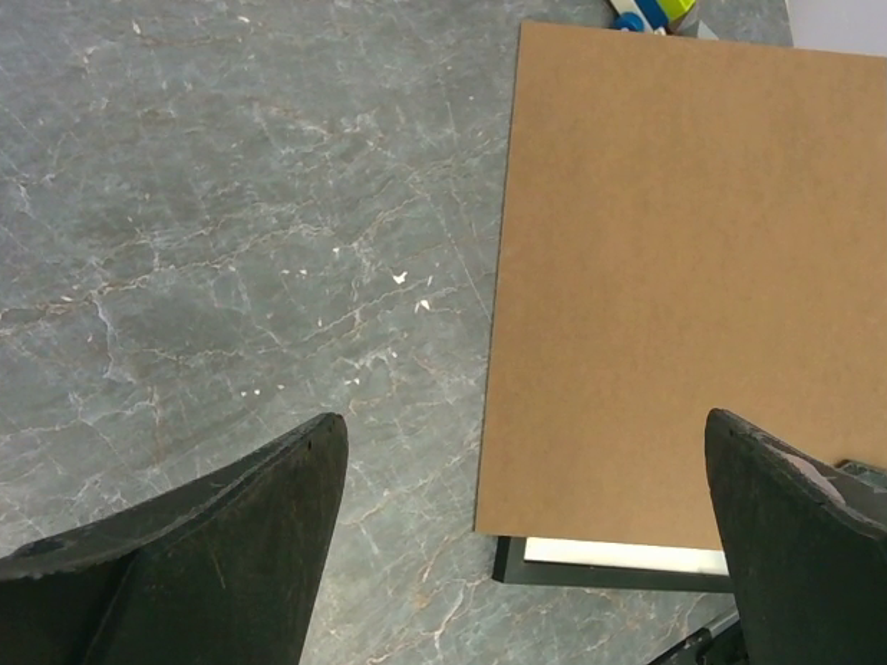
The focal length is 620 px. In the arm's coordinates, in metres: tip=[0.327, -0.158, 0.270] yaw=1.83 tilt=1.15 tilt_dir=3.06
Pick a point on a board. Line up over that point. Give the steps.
Board: pixel (695, 273)
Going straight down, the gripper lands at: (255, 434)
Offset right in the image ≈ 0.293 m
Offset up in the image ≈ 0.122 m
Image right, in the arm's axes = (cos(yaw), sin(yaw)) = (cos(1.83), sin(1.83)) = (-0.256, 0.967)
Image up, in the arm's axes = (-sin(yaw), cos(yaw)) = (-0.967, -0.256)
Move = offset right × image right + offset up × image up = 0.293 × (-0.256, 0.967) + 0.122 × (-0.967, -0.256) = (-0.193, 0.252) m
New position = tip + move = (0.327, -0.158) + (-0.193, 0.252) = (0.134, 0.094) m
Length of the move = √((-0.193)² + 0.252²) = 0.317 m
Already lined up (within 0.02 m)? 0.317 ≥ 0.02, so no
